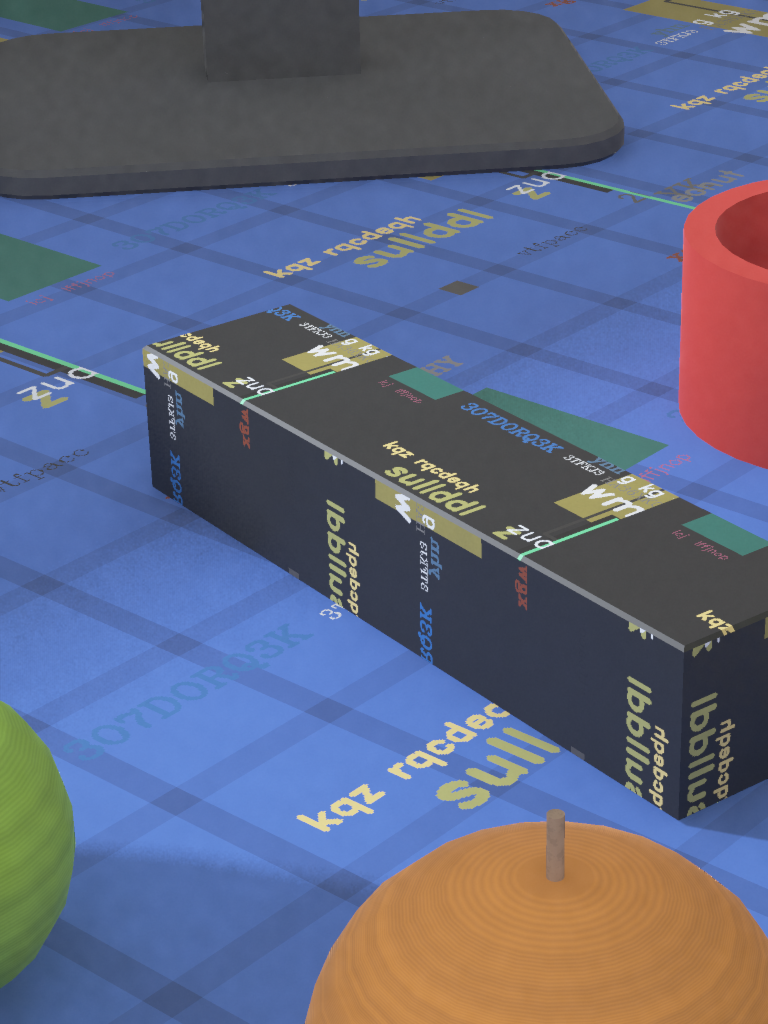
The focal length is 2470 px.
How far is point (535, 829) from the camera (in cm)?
35.2
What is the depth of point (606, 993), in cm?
32.2
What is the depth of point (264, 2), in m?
0.871
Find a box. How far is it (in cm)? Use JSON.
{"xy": [479, 546], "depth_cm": 49.6}
